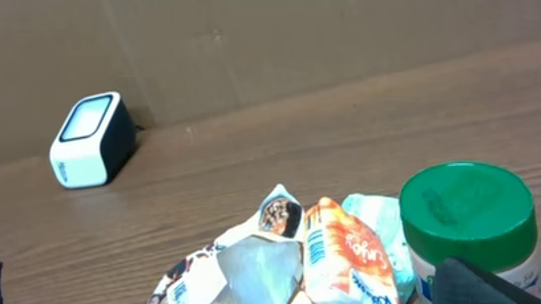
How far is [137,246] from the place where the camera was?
1.444 feet

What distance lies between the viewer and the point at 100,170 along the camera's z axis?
0.564 metres

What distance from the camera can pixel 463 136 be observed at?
1.452ft

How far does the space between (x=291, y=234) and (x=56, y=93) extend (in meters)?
0.547

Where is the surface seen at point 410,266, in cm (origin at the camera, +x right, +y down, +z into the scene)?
(8.9, 7.3, 29.5)

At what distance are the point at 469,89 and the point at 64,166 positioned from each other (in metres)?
0.522

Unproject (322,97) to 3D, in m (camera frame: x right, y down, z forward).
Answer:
(0.071, -0.077, 0.610)

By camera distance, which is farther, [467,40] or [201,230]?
[467,40]

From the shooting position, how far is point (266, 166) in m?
0.499

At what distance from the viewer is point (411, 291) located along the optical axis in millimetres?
298

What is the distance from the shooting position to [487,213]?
0.769 feet

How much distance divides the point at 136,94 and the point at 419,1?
17.08 inches

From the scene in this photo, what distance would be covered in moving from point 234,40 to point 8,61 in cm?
39.3

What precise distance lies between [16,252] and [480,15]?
2.088ft

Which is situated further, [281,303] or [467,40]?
[467,40]

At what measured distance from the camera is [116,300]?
1.250ft

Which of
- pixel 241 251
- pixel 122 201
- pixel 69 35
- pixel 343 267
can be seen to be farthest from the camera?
pixel 69 35

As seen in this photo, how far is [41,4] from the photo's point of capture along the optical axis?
0.608m

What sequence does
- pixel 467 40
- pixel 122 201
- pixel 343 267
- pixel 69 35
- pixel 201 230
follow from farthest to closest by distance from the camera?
pixel 69 35, pixel 467 40, pixel 122 201, pixel 201 230, pixel 343 267

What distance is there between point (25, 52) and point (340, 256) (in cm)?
63.2

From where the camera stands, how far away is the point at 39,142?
75.7cm

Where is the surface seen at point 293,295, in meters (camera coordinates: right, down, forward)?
(0.012, 0.085, 0.265)

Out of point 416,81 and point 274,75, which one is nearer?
point 416,81
